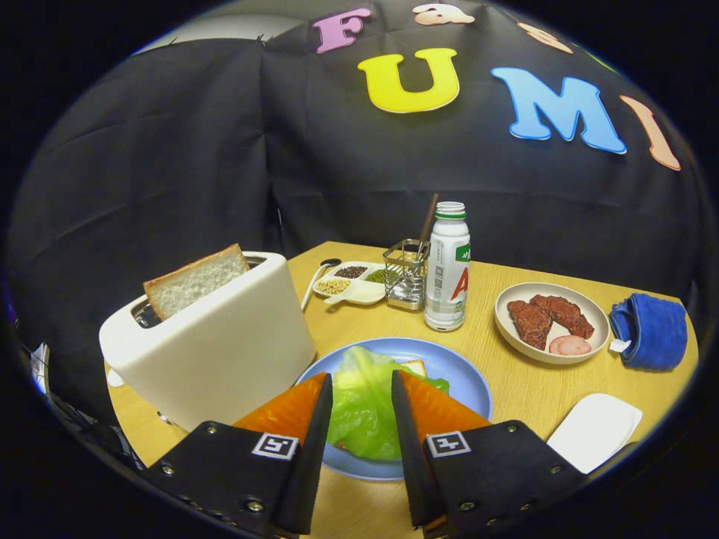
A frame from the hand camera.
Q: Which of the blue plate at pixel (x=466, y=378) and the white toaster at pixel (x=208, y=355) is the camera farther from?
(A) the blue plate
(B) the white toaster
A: A
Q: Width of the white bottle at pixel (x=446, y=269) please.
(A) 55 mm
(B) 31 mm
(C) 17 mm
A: A
